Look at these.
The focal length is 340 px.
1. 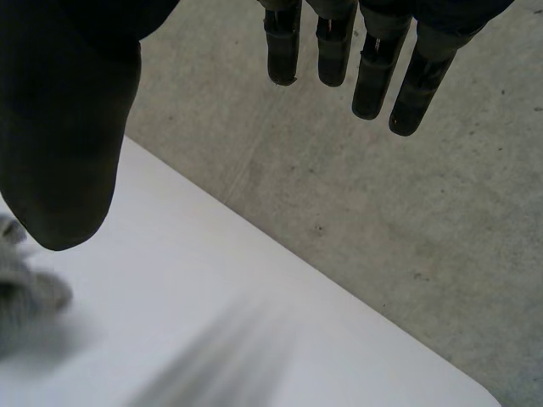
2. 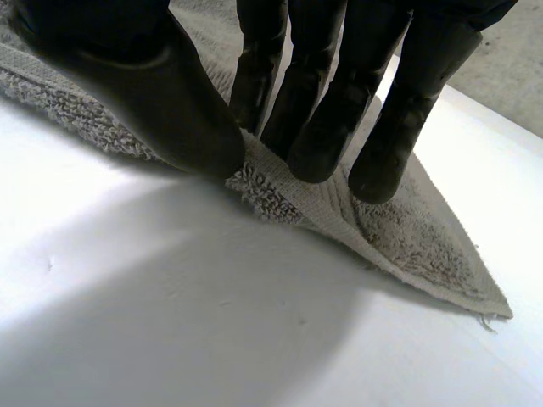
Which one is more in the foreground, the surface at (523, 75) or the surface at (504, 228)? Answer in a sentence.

That would be the surface at (504, 228).

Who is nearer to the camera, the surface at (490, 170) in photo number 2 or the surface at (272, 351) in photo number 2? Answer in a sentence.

That's the surface at (272, 351) in photo number 2.

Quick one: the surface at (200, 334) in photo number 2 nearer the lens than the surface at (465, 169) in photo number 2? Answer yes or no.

yes

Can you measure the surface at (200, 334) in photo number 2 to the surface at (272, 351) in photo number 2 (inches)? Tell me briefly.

Close to 1.3 inches.

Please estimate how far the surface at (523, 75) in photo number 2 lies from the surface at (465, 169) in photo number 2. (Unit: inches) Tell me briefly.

Somewhere around 11.5 inches.

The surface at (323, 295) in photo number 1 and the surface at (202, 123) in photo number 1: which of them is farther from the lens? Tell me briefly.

The surface at (202, 123) in photo number 1, by depth.

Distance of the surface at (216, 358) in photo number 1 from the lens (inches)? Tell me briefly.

Depth: 15.7 inches.

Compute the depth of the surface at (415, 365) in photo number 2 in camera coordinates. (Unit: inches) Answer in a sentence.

I'd estimate 6.5 inches.

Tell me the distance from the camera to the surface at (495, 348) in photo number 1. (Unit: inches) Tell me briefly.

Looks like 23.4 inches.

